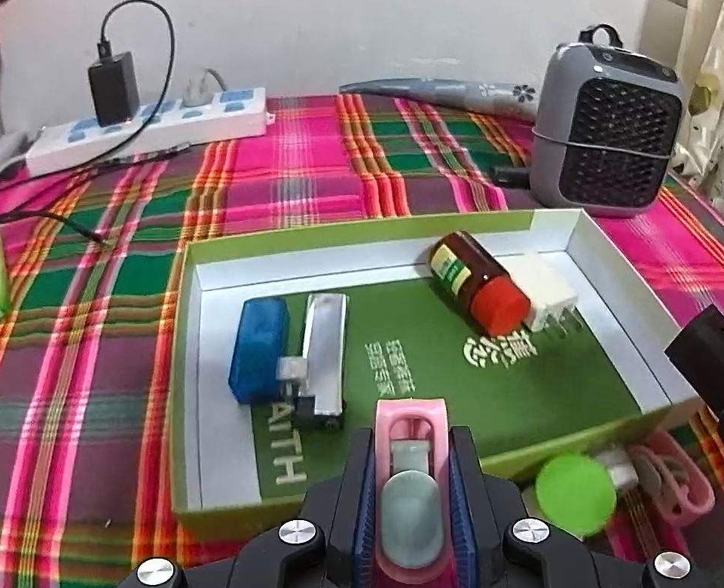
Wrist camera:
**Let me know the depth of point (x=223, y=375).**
About 8.4 inches

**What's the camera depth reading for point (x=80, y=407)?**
About 7.7 inches

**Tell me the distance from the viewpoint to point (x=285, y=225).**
About 12.0 inches

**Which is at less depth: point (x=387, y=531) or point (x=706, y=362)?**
Point (x=387, y=531)

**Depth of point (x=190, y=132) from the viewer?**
About 15.4 inches

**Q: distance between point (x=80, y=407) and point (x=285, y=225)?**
About 6.8 inches

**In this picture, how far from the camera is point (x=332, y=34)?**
About 21.9 inches

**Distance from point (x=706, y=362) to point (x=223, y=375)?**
About 7.9 inches

